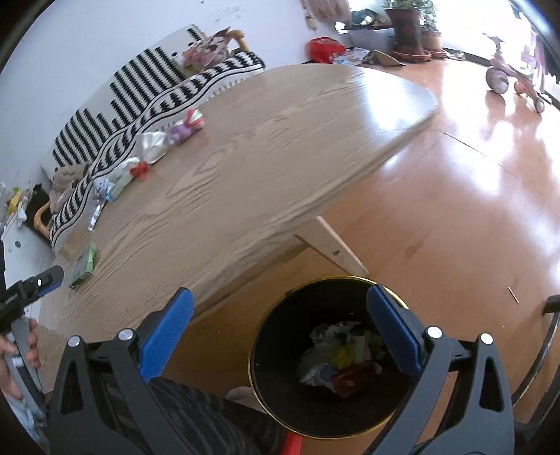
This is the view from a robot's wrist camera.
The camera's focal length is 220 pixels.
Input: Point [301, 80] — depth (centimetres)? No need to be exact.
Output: 33 cm
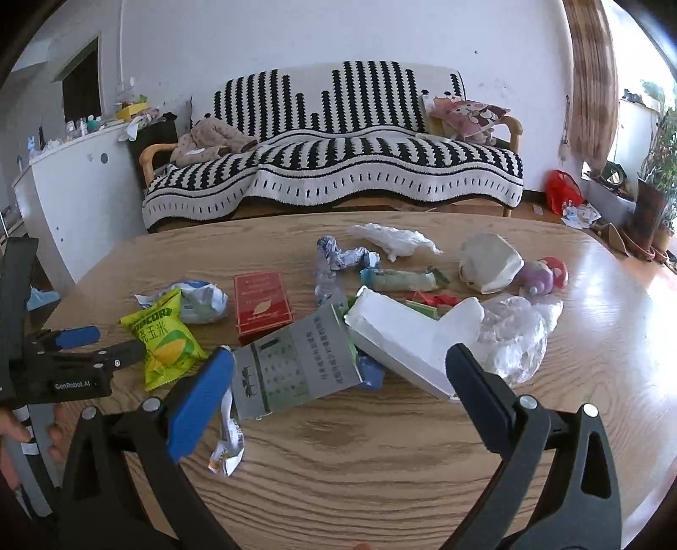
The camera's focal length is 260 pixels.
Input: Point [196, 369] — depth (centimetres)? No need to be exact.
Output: 21 cm
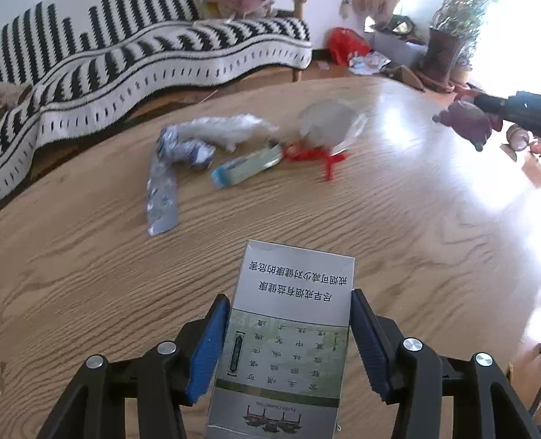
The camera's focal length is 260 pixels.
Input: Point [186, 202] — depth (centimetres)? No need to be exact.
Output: 25 cm
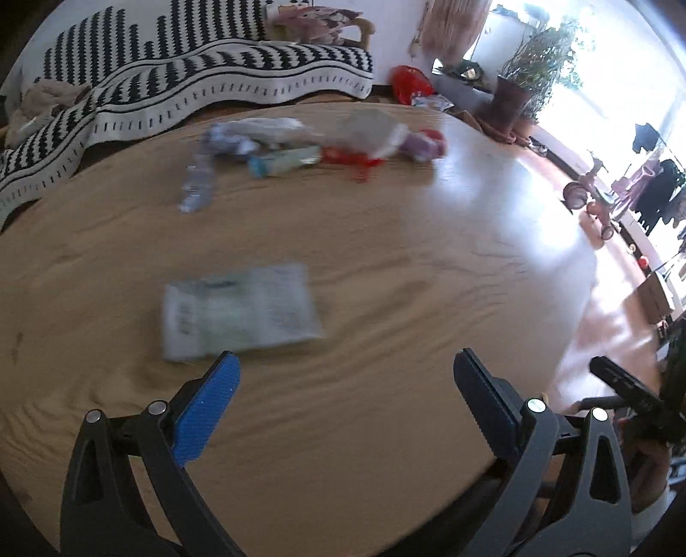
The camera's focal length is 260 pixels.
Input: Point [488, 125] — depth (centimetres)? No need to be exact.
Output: 182 cm
